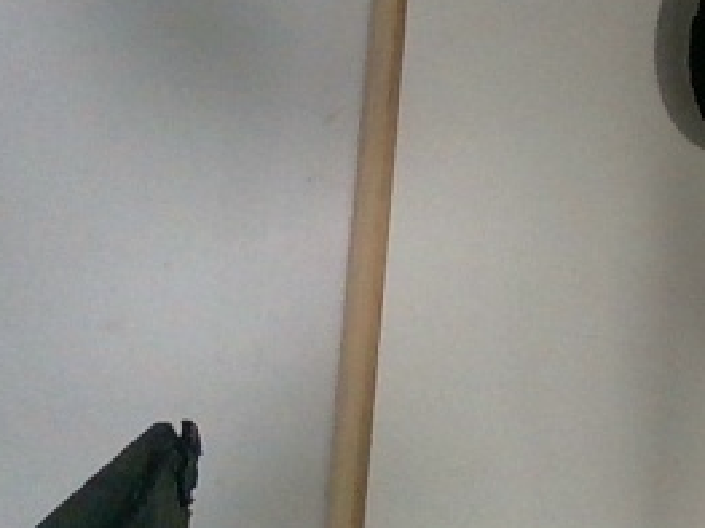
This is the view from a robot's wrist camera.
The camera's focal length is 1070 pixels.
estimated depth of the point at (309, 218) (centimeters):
26
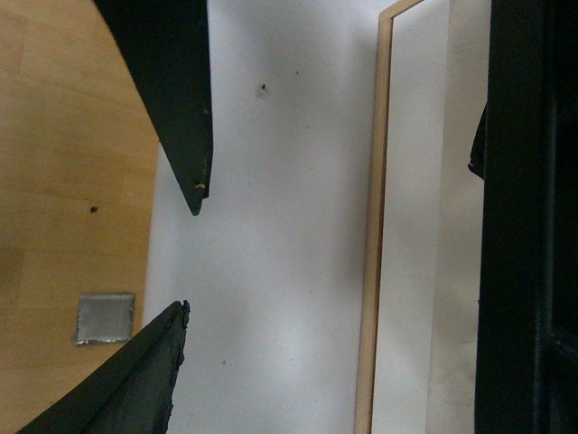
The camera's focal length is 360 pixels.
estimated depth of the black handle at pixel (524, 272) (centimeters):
8
